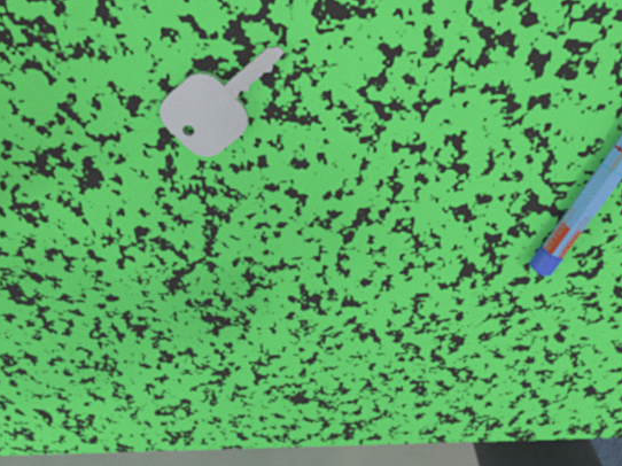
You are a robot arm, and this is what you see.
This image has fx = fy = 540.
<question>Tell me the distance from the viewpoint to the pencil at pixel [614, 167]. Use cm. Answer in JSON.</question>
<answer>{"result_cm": 18.3}</answer>
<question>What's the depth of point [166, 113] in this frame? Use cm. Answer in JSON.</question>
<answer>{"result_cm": 18.0}</answer>
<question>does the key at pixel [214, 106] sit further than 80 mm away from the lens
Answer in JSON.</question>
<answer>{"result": true}</answer>
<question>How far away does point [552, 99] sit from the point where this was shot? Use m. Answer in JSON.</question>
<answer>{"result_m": 0.179}</answer>
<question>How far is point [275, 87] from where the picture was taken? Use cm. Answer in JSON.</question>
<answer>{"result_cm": 17.8}</answer>
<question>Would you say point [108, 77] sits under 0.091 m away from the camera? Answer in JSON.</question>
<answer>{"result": false}</answer>
